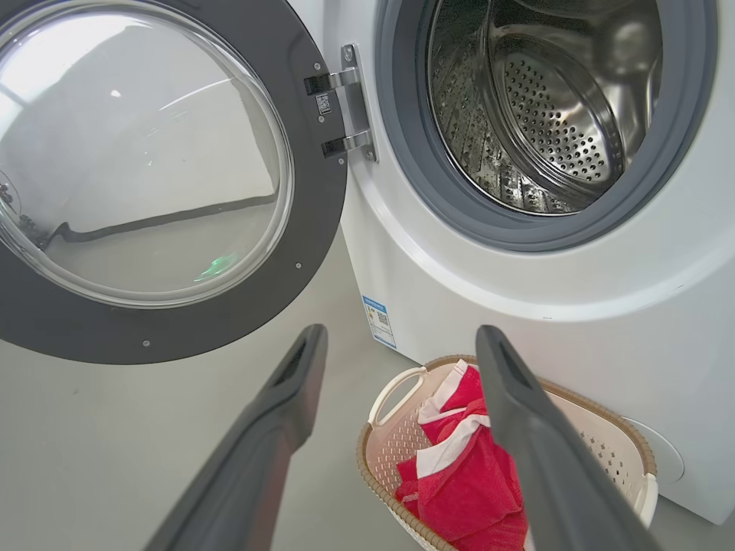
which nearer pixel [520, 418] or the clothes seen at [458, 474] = Pixel [520, 418]
